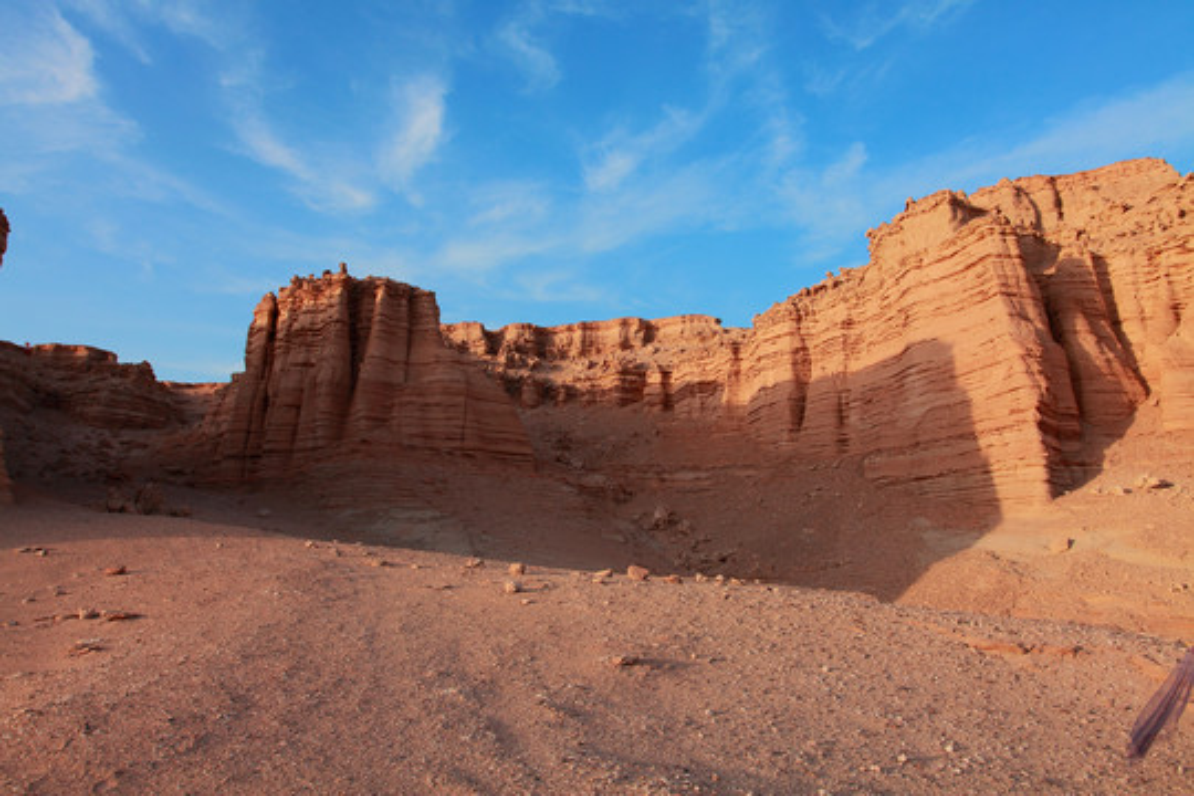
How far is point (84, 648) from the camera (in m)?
6.344
